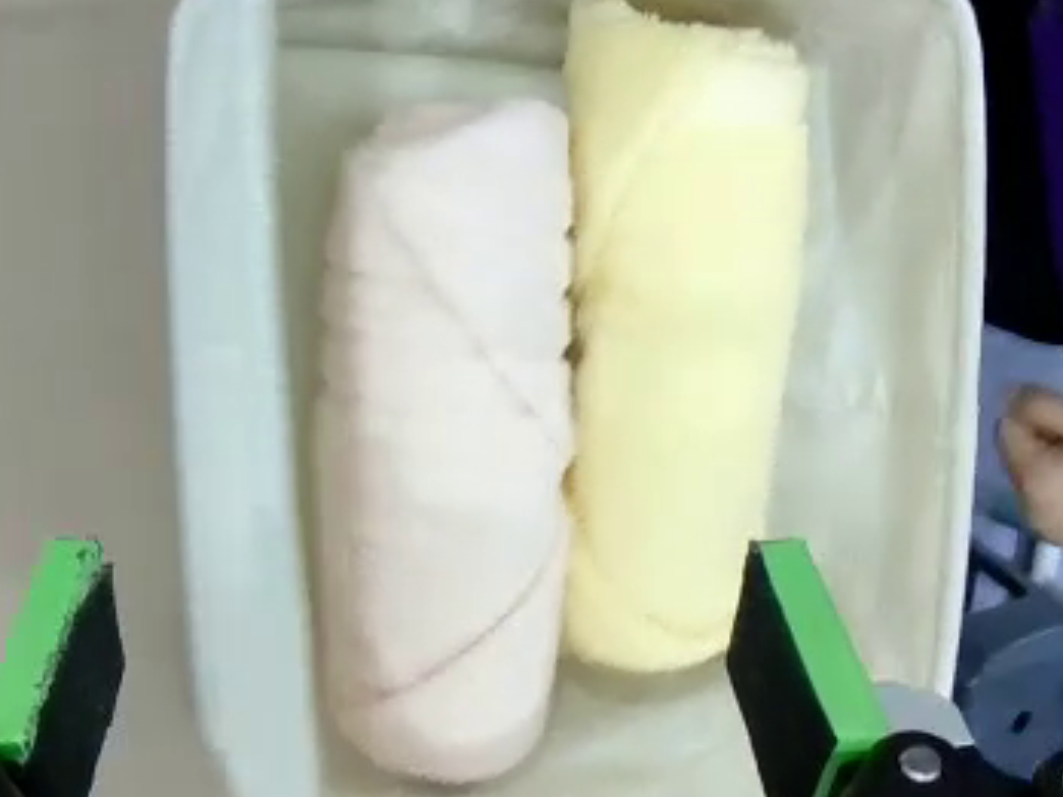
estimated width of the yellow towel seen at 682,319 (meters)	0.069
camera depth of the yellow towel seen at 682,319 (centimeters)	32.6
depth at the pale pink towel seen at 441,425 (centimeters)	32.0
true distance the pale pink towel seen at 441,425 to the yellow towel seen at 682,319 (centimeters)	7.9
